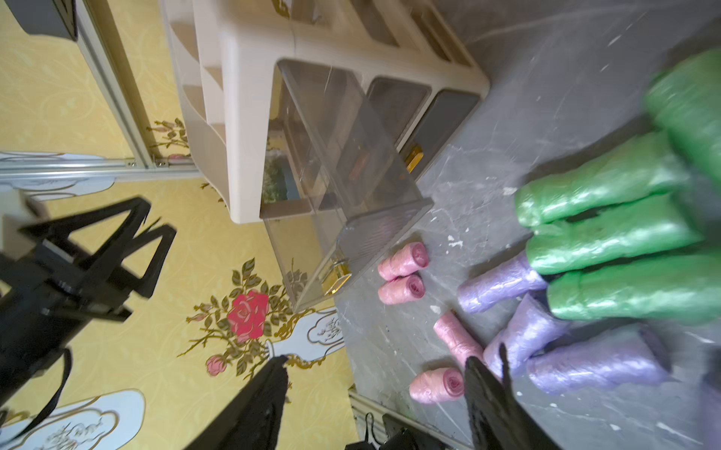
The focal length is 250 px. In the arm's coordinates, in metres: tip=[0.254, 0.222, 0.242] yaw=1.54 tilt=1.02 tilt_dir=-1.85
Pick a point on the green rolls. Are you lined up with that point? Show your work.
Green rolls: at (608, 237)
Spot straight below the gripper: (587, 259)
Error right in the image ≈ 0.009 m
Error up in the image ≈ 0.020 m
Image right, in the arm's axes = (cos(yaw), sin(yaw)) = (cos(1.54), sin(1.54)) = (0.031, 1.000)
Image up, in the arm's axes = (-sin(yaw), cos(yaw)) = (-1.000, 0.031)
Move = error right × image right + error up × image up = 0.009 × (0.031, 1.000) + 0.020 × (-1.000, 0.031) = (-0.020, 0.010) m
New position = tip + move = (0.254, 0.222) + (-0.020, 0.010) = (0.234, 0.232) m
Distance to move = √((-0.020)² + 0.010²) = 0.022 m
Lined up (within 0.02 m)? 0.022 ≥ 0.02, so no
